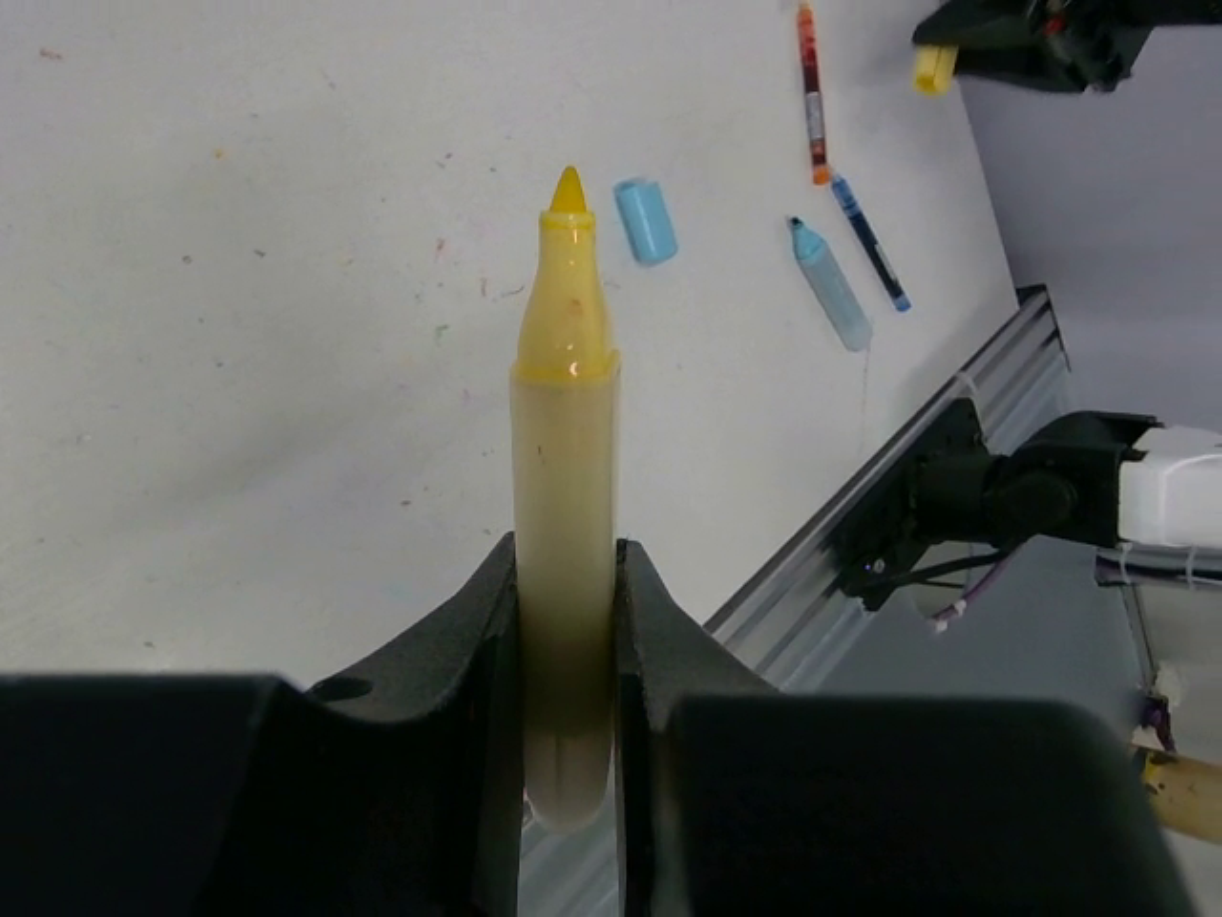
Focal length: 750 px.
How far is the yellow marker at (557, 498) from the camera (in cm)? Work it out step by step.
Real span ~ 1.4 cm
Edge pixels: (514, 498), (613, 498)
Span in pixels = 613 - 514 = 99 px
Distance = focal length * real span / span in pixels = 750 * 1.4 / 99 = 10.6 cm
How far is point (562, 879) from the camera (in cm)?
37.4
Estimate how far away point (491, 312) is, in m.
0.353
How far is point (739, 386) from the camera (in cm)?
45.4
